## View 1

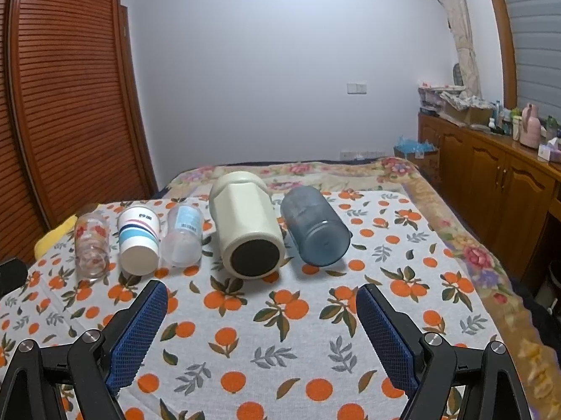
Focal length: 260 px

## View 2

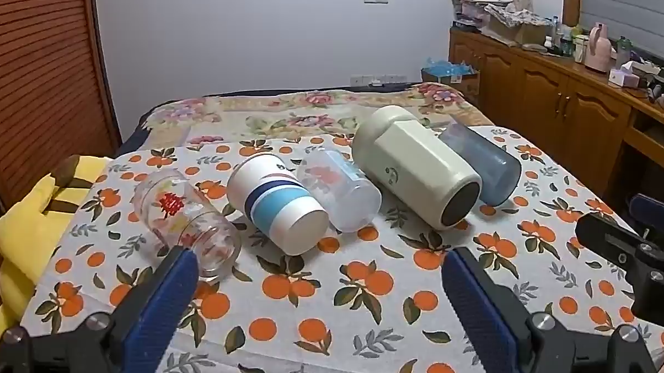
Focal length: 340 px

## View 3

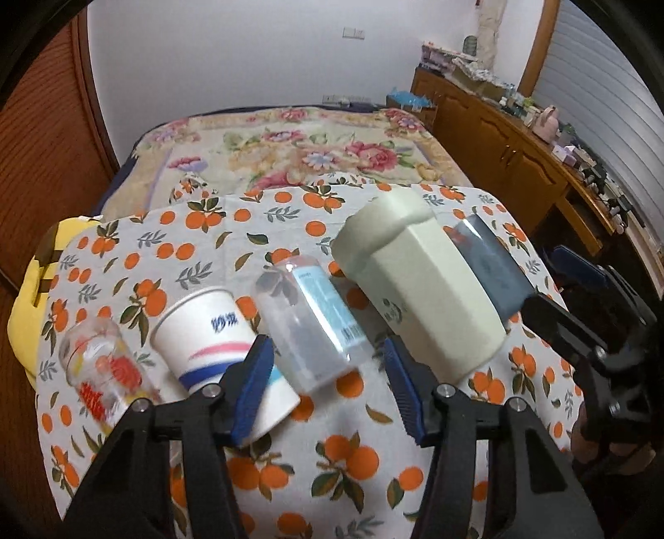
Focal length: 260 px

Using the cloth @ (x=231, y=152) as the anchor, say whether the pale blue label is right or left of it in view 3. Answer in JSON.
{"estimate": "right"}
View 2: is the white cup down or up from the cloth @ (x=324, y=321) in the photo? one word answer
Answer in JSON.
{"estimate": "up"}
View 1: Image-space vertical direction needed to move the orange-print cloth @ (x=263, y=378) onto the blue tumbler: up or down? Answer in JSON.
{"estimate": "up"}
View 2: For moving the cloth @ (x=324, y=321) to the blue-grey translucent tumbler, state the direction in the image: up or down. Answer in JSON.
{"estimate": "up"}
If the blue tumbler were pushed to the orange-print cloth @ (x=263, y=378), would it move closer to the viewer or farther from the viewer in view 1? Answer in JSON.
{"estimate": "closer"}
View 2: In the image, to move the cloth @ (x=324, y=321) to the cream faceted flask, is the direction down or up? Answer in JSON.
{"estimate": "up"}
